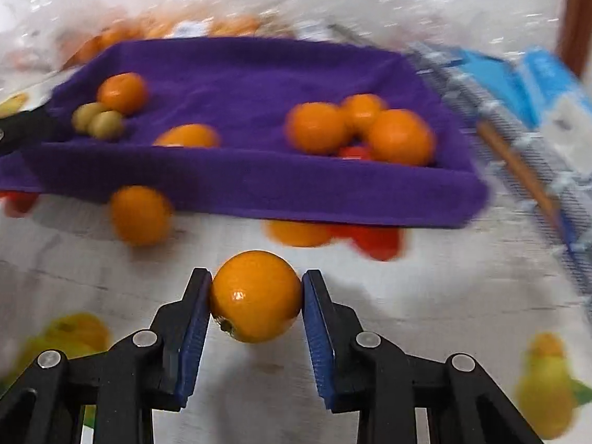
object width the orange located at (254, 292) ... 3.2 cm
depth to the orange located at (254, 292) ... 10.4 cm
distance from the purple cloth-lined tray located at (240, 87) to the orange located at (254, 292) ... 23.5 cm
